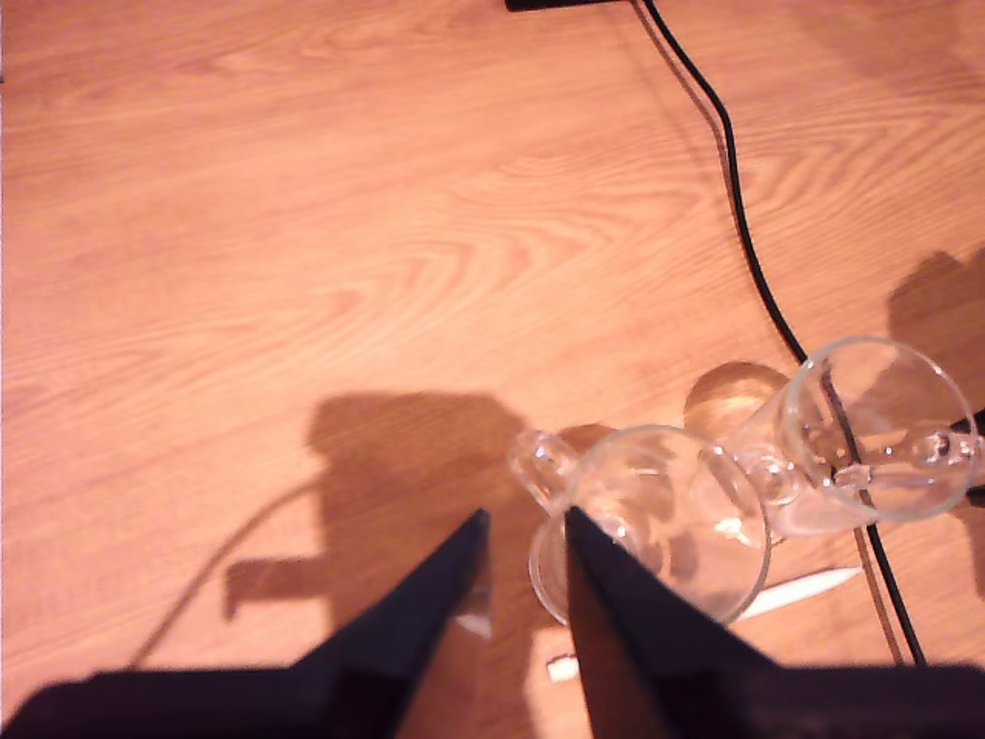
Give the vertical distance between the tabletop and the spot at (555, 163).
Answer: 0mm
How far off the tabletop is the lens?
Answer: 314mm
